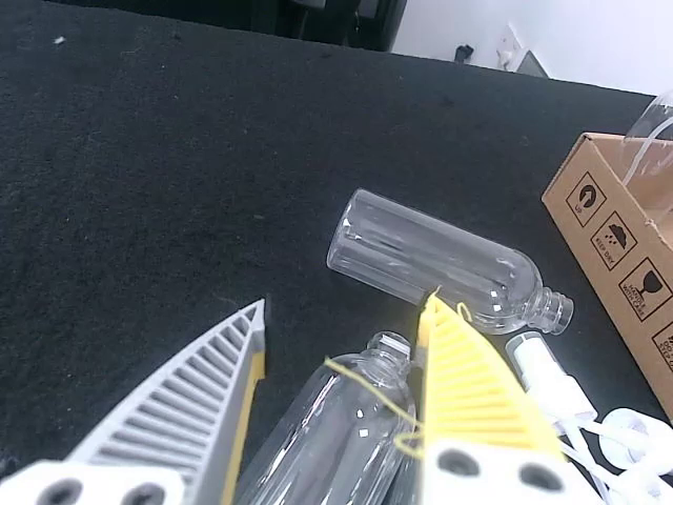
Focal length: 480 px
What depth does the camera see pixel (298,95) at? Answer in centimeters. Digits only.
36.6
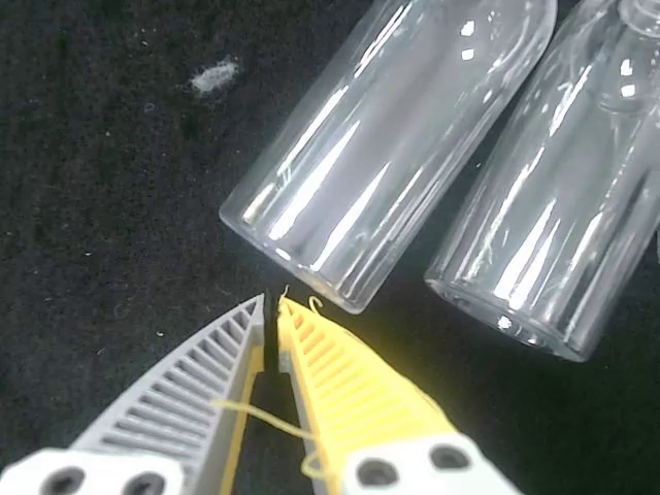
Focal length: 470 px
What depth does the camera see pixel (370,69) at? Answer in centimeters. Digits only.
12.9
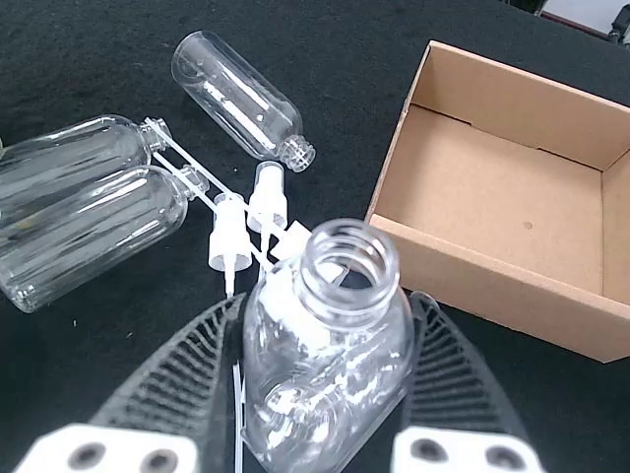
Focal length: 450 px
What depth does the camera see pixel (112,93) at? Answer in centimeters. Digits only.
29.0
